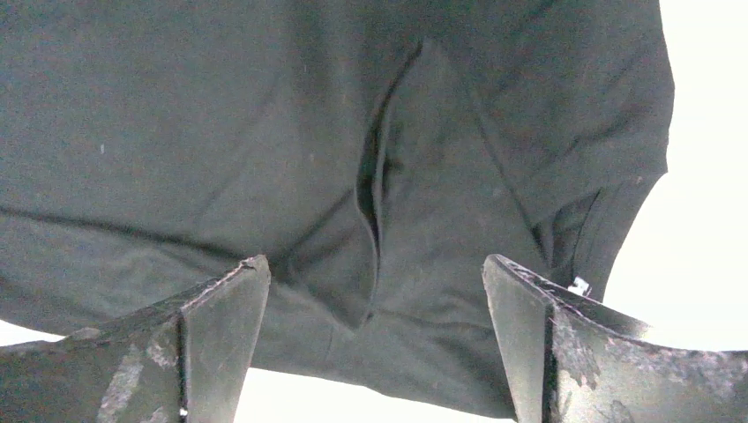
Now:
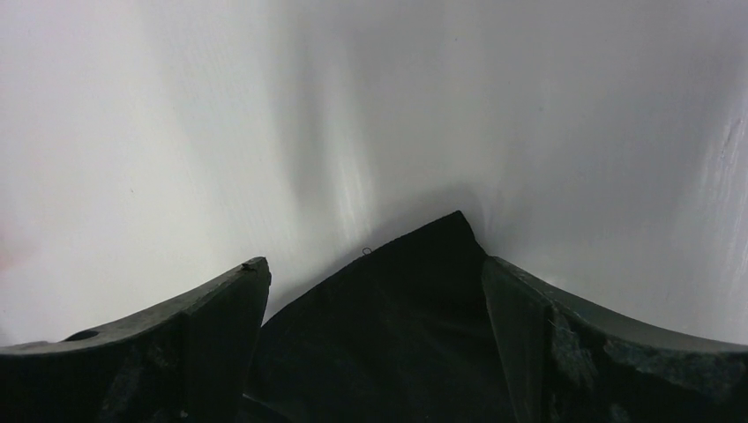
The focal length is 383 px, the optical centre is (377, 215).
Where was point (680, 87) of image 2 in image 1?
out of view
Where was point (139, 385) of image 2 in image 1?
on the gripper
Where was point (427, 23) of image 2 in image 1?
out of view
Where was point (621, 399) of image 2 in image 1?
on the gripper
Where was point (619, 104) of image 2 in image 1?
out of view
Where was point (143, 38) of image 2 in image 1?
out of view
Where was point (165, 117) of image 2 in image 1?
out of view
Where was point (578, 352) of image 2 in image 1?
on the gripper
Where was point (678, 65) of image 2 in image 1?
out of view
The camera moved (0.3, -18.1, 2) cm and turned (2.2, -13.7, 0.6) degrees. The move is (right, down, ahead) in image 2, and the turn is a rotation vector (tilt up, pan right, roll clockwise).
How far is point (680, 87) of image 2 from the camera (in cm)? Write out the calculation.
Match in image 1: out of view, so can't triangulate
Depth ~ 10.6 cm
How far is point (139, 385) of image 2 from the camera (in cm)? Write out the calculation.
Match in image 1: it moves with the camera, so can't triangulate
Depth ~ 6.8 cm
